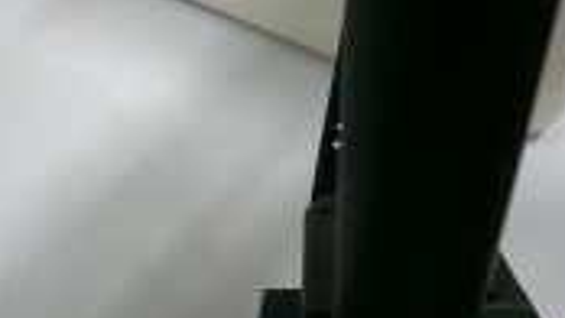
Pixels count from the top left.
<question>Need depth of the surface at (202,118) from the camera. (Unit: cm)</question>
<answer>Estimated at 30.5cm.</answer>
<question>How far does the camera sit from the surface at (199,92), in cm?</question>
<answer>It's about 31.8cm away.</answer>
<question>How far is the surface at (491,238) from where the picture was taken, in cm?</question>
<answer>Maybe 6.1cm.</answer>
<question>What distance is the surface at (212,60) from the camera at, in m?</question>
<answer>Roughly 0.336m from the viewpoint.</answer>
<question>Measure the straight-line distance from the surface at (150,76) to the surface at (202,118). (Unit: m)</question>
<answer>Close to 0.036m.</answer>
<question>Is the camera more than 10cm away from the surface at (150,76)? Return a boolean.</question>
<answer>True</answer>
